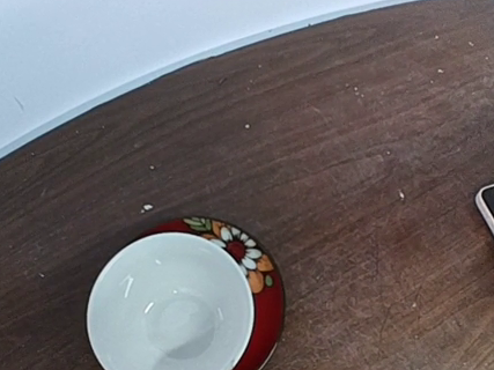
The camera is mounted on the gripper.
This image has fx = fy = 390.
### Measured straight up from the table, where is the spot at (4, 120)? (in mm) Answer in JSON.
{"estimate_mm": 27}

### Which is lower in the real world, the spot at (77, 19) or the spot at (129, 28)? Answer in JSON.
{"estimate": "spot at (129, 28)"}

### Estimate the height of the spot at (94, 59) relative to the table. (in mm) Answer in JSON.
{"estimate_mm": 46}

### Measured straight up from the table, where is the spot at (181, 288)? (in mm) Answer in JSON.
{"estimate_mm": 35}

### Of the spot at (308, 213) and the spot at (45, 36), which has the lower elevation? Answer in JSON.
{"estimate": "spot at (308, 213)"}

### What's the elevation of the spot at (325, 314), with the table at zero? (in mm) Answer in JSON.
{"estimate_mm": 0}

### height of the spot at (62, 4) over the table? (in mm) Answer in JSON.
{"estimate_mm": 132}

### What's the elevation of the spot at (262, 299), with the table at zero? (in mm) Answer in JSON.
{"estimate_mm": 19}

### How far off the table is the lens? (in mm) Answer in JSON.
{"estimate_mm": 319}

